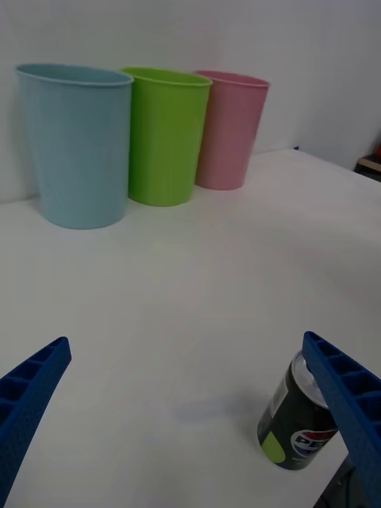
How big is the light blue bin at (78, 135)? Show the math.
Actual size ≈ 26.4 cm
Edge pixels: (66, 226), (75, 66)
Size in the image = √((75 − 66)² + (226 − 66)²) = 160 px
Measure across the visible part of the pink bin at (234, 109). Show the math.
Actual size ≈ 26.2 cm
Edge pixels: (232, 189), (233, 73)
Size in the image = √((233 − 232)² + (189 − 73)²) = 116 px
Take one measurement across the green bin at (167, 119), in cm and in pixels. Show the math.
Actual size ≈ 26.8 cm
Edge pixels: (151, 205), (167, 70)
Size in the image = √((167 − 151)² + (205 − 70)²) = 136 px
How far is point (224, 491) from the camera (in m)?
0.246
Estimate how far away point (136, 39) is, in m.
0.560
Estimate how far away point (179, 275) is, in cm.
46.1
